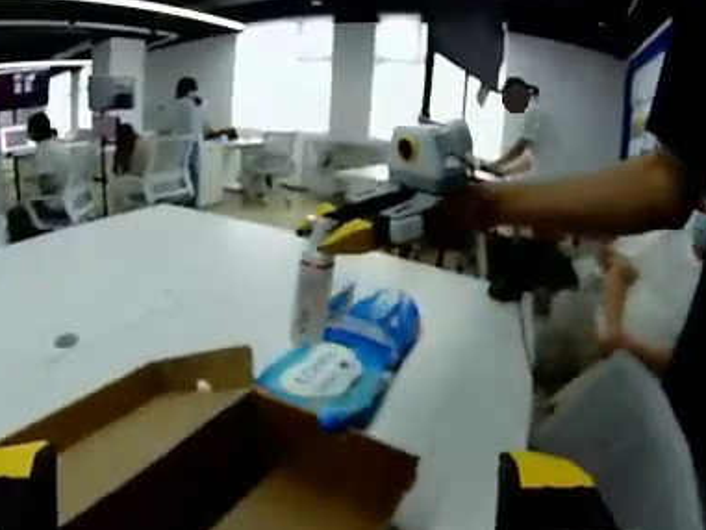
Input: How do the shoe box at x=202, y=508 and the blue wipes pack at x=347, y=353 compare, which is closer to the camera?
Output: shoe box
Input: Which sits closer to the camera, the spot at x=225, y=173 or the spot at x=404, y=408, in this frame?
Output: spot at x=404, y=408
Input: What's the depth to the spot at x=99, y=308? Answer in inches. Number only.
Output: 21.8
